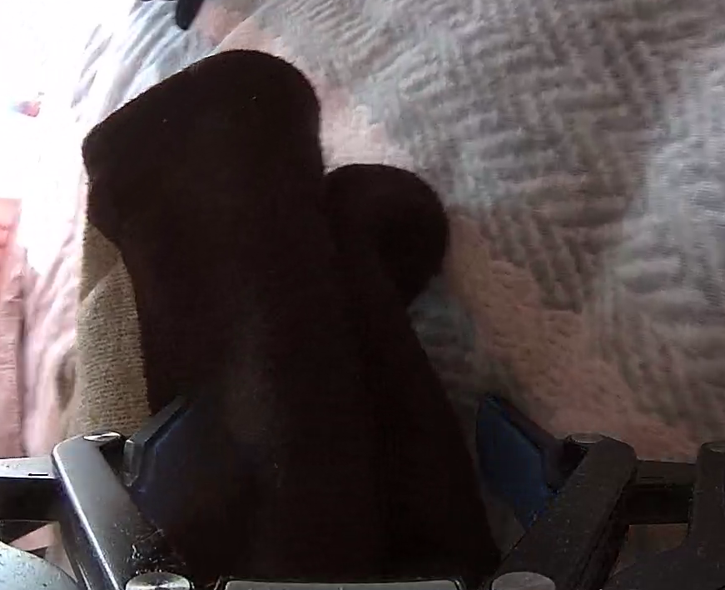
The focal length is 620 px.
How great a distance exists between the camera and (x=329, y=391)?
0.360ft

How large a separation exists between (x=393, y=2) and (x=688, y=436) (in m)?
0.170

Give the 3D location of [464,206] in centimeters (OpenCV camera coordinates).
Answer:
(2.7, -2.3, 16.0)

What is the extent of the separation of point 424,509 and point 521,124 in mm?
95

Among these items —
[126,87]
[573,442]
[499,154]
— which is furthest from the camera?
[126,87]

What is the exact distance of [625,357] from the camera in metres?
0.116

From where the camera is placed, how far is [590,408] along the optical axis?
0.398 feet

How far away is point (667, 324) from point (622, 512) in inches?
1.80

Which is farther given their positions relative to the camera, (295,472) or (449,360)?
(449,360)

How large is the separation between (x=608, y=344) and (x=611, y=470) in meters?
0.044

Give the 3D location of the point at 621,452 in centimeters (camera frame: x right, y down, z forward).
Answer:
(4.0, 2.5, 8.8)

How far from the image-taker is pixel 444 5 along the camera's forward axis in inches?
6.93

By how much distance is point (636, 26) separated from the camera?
12.0cm

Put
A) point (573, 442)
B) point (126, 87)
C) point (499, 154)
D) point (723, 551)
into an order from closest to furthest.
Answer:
point (723, 551)
point (573, 442)
point (499, 154)
point (126, 87)

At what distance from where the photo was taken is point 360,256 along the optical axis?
0.410ft

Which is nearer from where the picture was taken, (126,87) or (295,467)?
(295,467)

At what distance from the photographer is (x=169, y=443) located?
104 mm

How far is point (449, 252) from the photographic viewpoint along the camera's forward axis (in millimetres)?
161

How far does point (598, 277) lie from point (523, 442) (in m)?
0.045

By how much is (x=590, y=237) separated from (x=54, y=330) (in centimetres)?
69.5

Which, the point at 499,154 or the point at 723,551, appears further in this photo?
the point at 499,154

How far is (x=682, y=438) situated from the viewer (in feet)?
0.337

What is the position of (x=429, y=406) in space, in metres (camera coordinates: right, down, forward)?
(0.013, 0.021, 0.117)
